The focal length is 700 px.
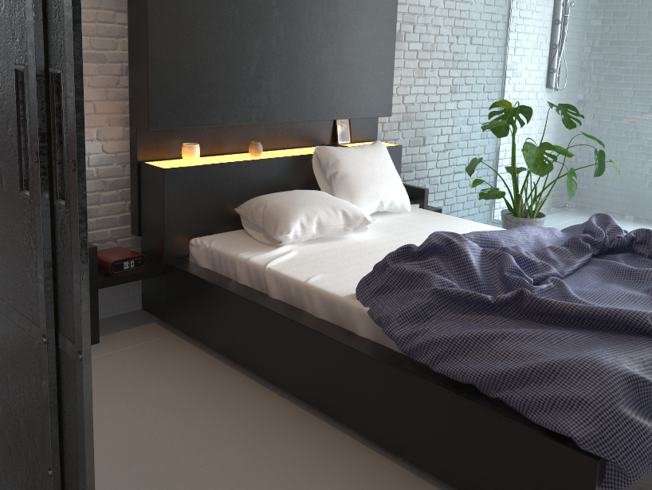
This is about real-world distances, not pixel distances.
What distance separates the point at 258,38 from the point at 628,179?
2.86 meters

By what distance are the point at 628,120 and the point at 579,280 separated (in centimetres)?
256

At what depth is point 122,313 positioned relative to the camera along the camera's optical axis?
3591 mm

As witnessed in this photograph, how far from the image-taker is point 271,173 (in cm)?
365

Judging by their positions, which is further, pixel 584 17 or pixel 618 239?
pixel 584 17

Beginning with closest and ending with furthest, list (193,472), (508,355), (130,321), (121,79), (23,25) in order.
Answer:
(23,25)
(508,355)
(193,472)
(121,79)
(130,321)

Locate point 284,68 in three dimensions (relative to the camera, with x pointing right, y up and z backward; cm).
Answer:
(-22, 94, -369)

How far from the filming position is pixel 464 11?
491 cm

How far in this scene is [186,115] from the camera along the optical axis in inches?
132

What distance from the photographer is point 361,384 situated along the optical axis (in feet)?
8.09

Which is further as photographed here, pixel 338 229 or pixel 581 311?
pixel 338 229

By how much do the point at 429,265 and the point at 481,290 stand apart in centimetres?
21

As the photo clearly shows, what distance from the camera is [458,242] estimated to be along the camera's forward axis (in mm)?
2581

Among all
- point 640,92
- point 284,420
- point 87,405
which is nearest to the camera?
point 87,405

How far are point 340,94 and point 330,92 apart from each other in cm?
8

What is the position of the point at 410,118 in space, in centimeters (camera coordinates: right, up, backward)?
(58, 87, -476)

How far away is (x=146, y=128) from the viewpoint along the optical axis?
3251 mm

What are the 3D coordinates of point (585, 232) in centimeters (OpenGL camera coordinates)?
(115, 5, -309)

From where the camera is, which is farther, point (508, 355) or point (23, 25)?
point (508, 355)

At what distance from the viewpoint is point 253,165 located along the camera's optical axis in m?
3.56

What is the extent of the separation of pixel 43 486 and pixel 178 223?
175 centimetres

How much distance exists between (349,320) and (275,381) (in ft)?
1.46

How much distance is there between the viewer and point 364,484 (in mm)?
2297
